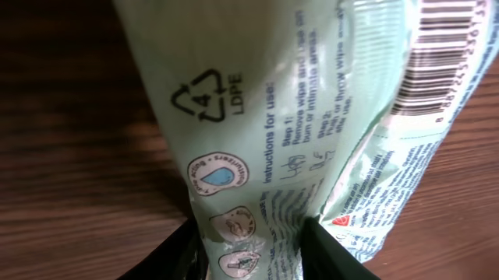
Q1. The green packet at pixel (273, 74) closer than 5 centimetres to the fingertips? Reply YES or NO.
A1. NO

